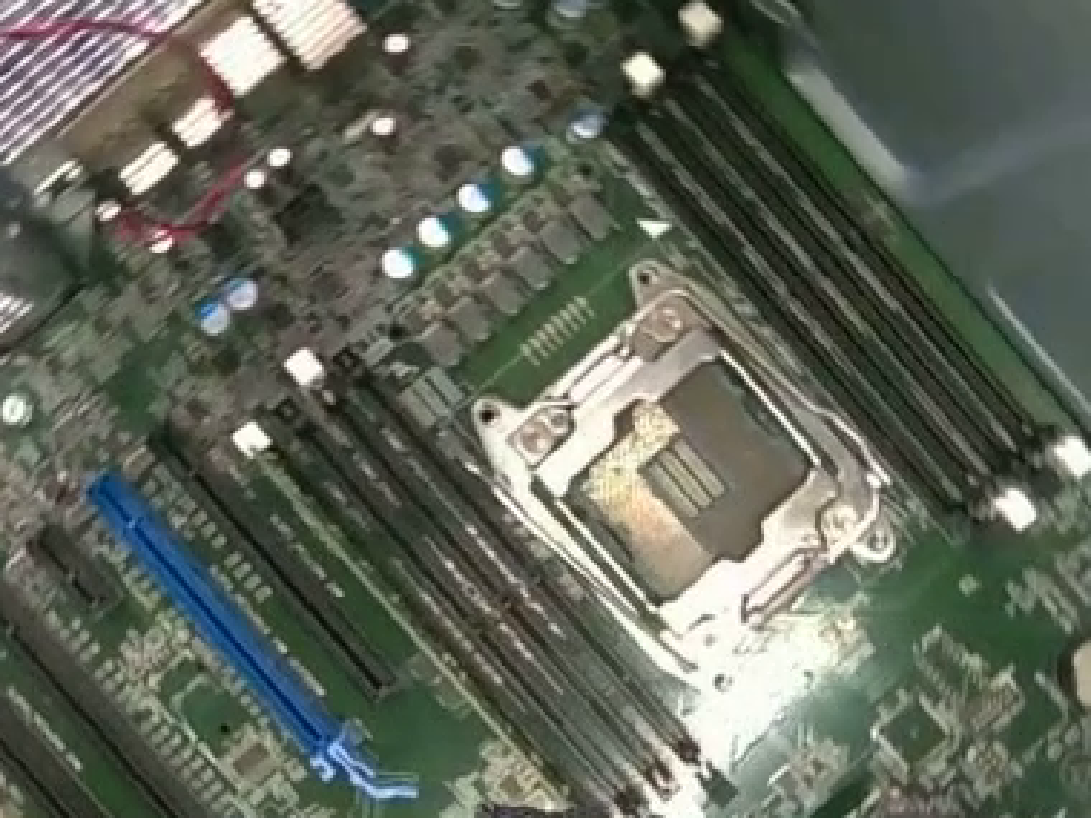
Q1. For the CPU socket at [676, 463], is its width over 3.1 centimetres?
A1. yes

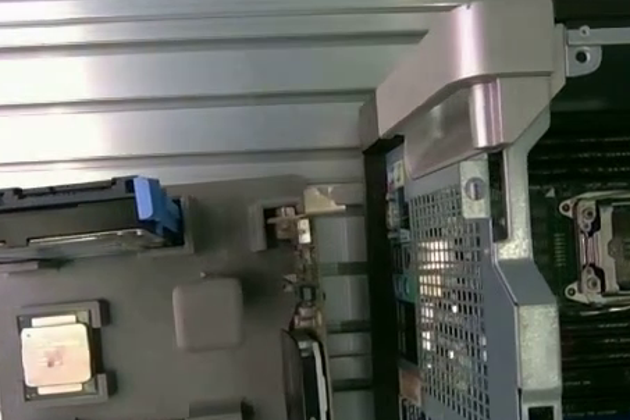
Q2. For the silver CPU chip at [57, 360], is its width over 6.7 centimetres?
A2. no

